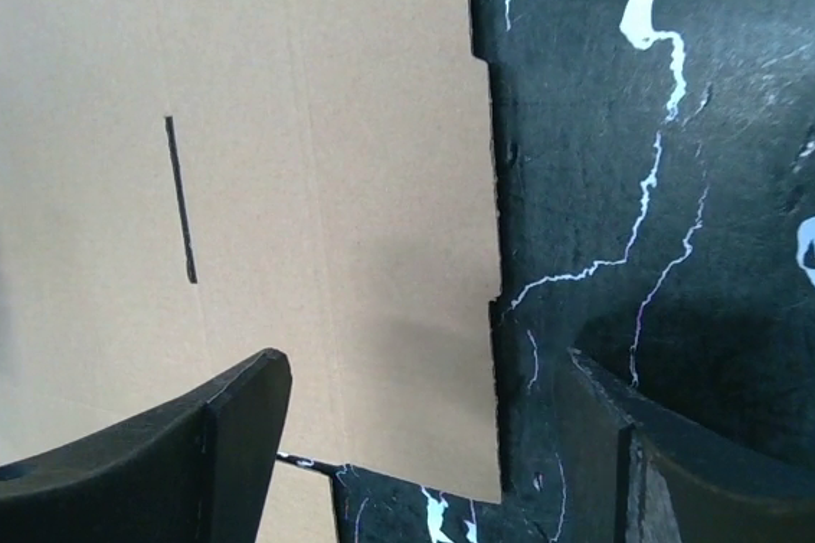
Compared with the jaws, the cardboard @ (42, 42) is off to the left.
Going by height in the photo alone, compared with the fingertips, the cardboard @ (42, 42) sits higher.
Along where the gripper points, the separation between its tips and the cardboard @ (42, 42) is 6.2 in.
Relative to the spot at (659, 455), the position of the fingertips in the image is higher.
